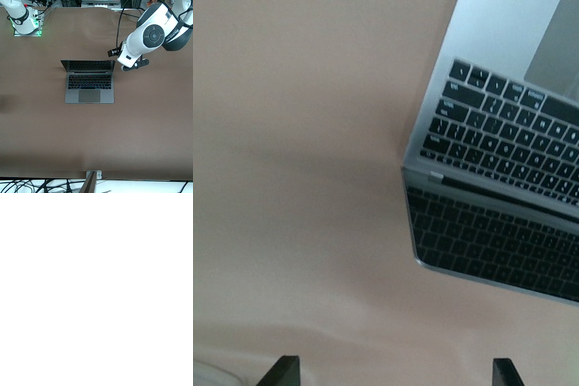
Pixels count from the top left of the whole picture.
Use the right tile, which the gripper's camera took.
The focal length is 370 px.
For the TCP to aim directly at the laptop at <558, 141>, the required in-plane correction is 0.157 metres to the right and 0.136 metres up.
